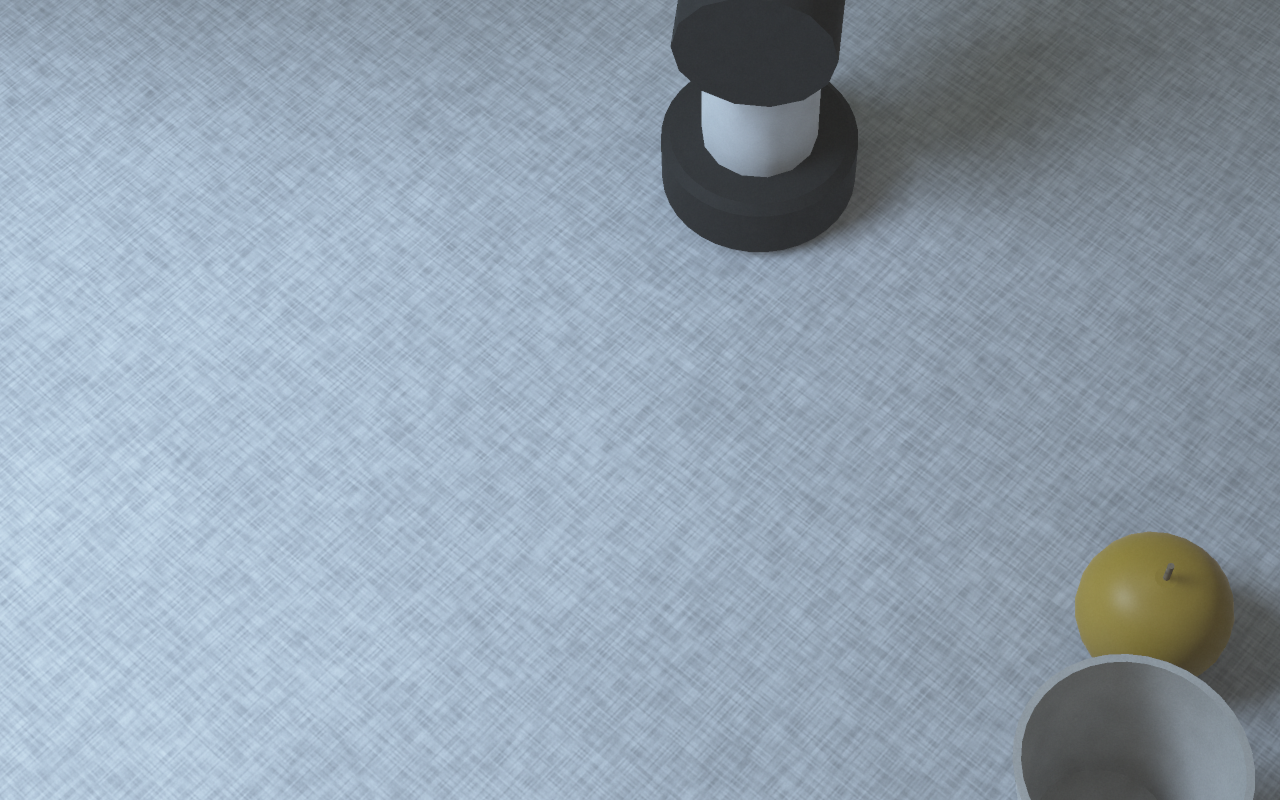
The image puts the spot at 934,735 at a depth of 86.9 centimetres.
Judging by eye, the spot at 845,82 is 103.4 centimetres from the camera.
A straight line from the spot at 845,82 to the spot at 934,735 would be 32.5 centimetres long.
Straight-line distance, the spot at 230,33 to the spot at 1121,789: 54.1 centimetres.
